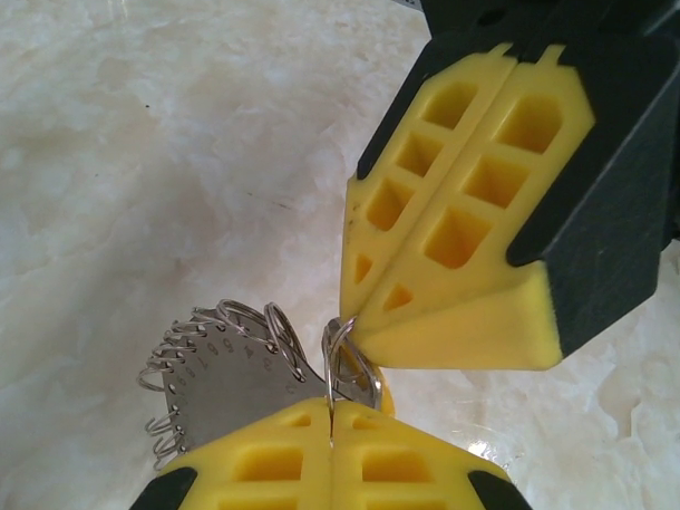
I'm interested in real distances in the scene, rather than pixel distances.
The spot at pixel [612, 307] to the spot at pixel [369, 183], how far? Approx. 5.6 cm.
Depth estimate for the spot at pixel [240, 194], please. Approx. 29.6 cm.
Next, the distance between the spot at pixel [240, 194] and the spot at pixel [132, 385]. Approx. 13.8 cm.
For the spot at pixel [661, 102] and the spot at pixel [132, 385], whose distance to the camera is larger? The spot at pixel [132, 385].
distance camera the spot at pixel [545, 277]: Approx. 6.9 cm.
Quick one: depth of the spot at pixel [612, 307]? Approx. 8.9 cm.
